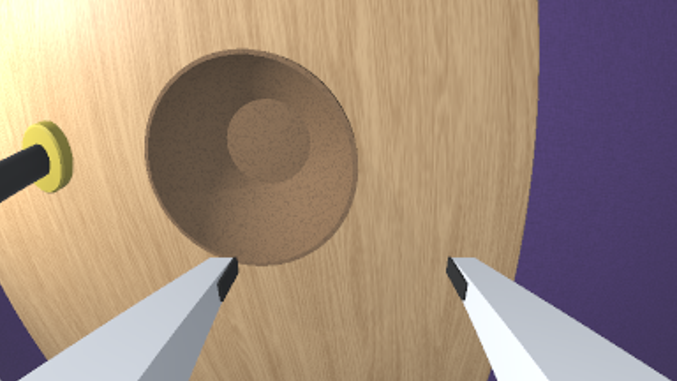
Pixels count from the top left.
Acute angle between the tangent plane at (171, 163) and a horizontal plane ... 68 degrees
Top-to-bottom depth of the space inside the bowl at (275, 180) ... 7.0 centimeters
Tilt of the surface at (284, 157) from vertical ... 90 degrees
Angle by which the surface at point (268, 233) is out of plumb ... 27 degrees
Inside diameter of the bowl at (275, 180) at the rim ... 16.0 centimeters
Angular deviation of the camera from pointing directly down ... 23 degrees
